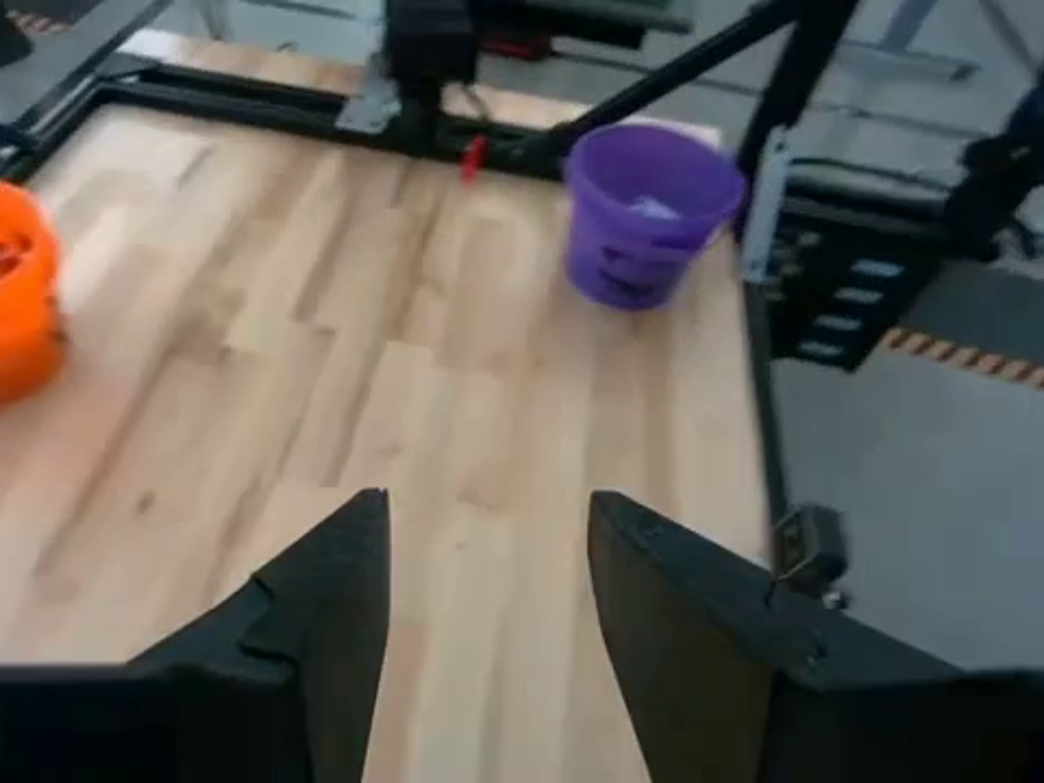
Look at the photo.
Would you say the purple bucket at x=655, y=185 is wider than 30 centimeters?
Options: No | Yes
No
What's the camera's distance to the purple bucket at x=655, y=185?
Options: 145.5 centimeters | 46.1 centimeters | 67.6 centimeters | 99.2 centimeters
67.6 centimeters
